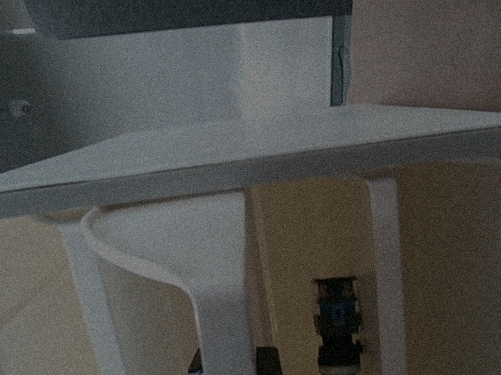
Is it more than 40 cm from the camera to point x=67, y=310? no
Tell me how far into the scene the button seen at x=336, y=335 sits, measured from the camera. around 31.7 cm
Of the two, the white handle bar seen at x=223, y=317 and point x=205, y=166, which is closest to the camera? the white handle bar seen at x=223, y=317
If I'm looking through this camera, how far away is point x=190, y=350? around 27.7 cm
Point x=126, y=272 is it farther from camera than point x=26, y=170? no
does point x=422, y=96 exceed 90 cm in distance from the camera no
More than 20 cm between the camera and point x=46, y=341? yes
